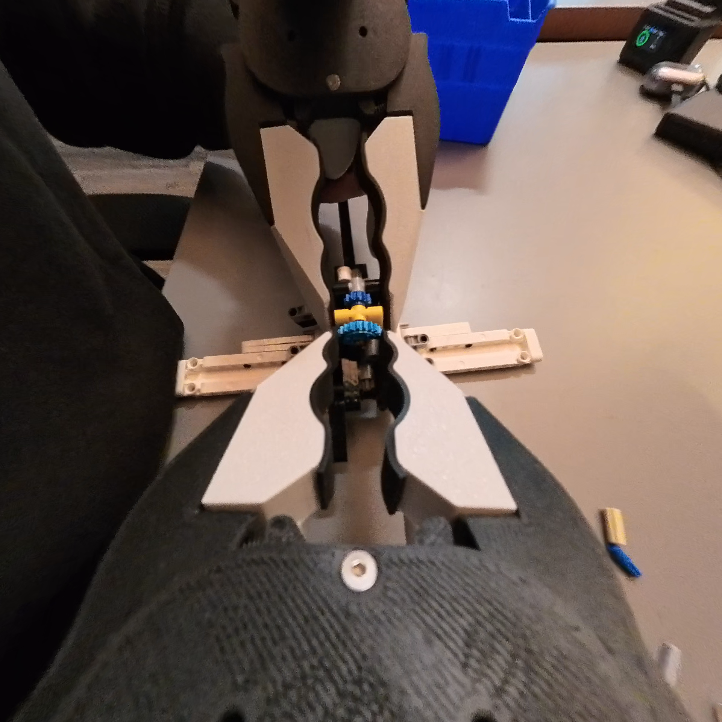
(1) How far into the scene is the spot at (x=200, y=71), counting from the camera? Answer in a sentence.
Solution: From where the picture was taken, the spot at (x=200, y=71) is about 20.1 centimeters away.
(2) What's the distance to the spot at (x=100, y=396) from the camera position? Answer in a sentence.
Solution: The range from the camera to the spot at (x=100, y=396) is 14.5 centimeters.
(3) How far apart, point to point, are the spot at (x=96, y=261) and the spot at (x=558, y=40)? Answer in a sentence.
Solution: The distance from the spot at (x=96, y=261) to the spot at (x=558, y=40) is 68.3 centimeters.
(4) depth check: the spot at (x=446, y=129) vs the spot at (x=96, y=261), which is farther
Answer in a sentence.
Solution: Of the two, the spot at (x=446, y=129) and the spot at (x=96, y=261), the farther is the spot at (x=446, y=129).
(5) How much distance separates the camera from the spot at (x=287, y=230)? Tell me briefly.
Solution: The depth of the spot at (x=287, y=230) is 14.3 centimeters.
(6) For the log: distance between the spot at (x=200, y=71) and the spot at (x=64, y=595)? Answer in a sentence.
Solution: The spot at (x=200, y=71) and the spot at (x=64, y=595) are 29.7 centimeters apart.
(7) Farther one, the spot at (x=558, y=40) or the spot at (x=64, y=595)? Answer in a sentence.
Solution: Checking the spot at (x=558, y=40) against the spot at (x=64, y=595), the farther from the camera turns out to be the spot at (x=558, y=40).
